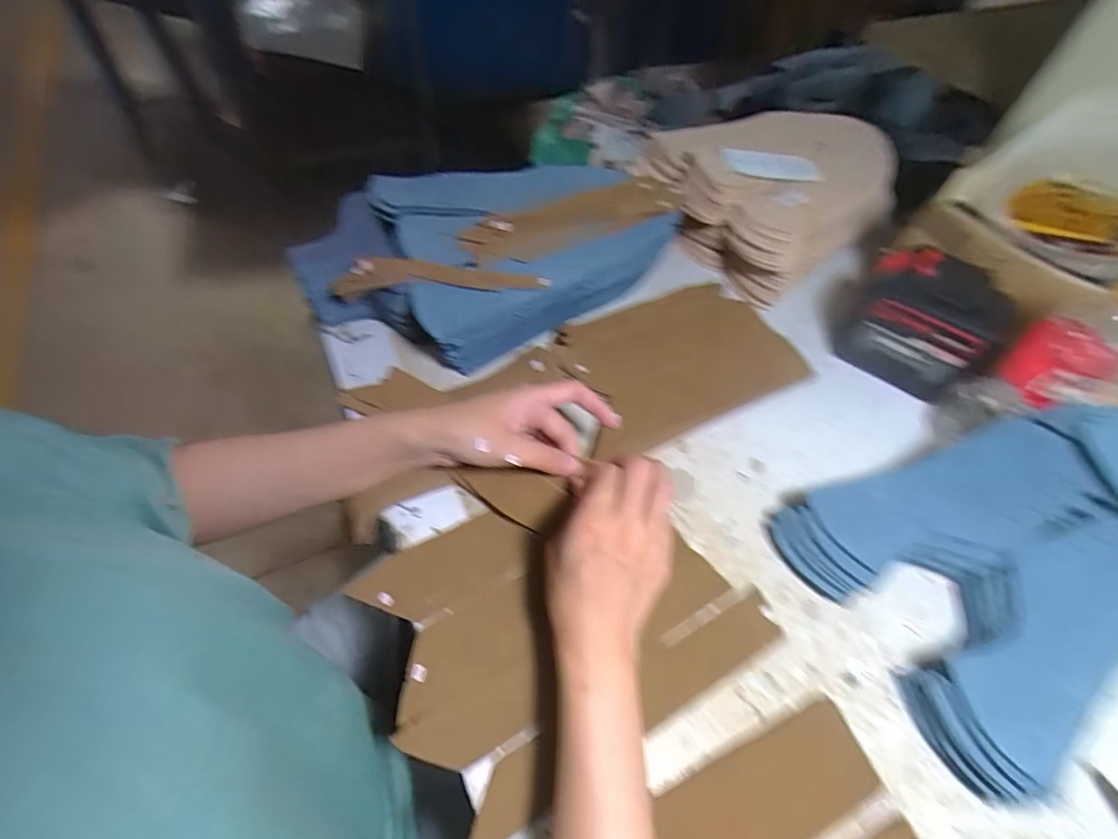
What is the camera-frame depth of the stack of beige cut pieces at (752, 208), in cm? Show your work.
Opposite edges: (634, 172), (896, 172)
Actual size across the view ≈ 31.3 cm
Size in pixels = 896 - 634 = 262 px
Focal length ≈ 500 px
Distance = focal length * actual size / size in pixels = 500 * 31.3 / 262 = 59.7 cm
